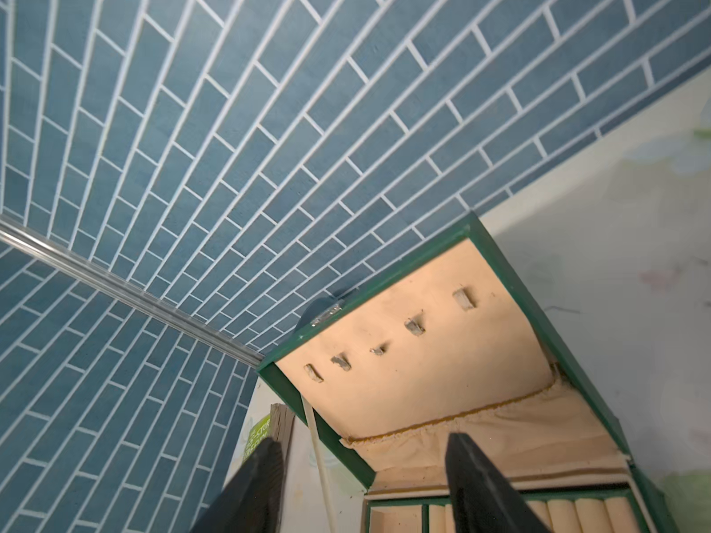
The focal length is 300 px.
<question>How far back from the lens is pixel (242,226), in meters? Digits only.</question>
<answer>0.590</answer>
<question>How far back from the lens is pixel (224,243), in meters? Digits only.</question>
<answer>0.626</answer>
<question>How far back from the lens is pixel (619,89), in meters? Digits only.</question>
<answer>0.386</answer>
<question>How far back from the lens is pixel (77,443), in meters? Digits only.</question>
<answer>0.569</answer>
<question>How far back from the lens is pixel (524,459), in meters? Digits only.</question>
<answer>0.220</answer>
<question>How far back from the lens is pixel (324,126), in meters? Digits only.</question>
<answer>0.451</answer>
